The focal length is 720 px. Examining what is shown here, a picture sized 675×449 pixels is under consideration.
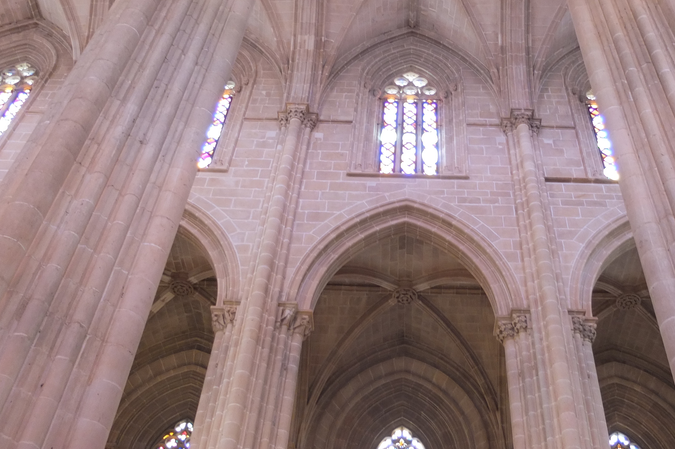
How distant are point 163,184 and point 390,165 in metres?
8.37

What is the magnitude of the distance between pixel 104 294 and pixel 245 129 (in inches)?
369

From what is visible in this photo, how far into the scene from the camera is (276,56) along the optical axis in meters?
15.8

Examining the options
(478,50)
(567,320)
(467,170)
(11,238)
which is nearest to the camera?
(11,238)

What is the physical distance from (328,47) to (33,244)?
1149 cm

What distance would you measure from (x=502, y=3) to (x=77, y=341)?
1293 cm

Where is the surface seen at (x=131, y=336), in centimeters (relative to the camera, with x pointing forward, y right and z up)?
(523, -143, -77)

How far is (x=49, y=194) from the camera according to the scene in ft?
17.1

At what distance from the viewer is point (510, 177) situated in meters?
13.2

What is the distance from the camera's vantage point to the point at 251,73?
15.7 metres

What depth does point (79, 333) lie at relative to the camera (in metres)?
5.00

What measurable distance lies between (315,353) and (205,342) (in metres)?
2.61

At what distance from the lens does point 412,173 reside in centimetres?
1368

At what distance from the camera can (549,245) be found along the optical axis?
11565mm

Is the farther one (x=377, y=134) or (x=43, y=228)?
(x=377, y=134)

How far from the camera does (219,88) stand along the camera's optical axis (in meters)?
7.18

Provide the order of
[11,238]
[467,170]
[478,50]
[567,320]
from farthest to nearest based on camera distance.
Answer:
[478,50]
[467,170]
[567,320]
[11,238]

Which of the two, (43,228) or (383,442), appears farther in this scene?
(383,442)

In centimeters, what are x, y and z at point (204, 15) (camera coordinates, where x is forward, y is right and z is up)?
(742, -136, 215)

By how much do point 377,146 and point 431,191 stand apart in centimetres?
200

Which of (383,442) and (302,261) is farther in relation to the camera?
(383,442)

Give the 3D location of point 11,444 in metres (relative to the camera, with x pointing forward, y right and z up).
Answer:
(4.36, -1.85, -1.25)

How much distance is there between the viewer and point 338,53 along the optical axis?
620 inches
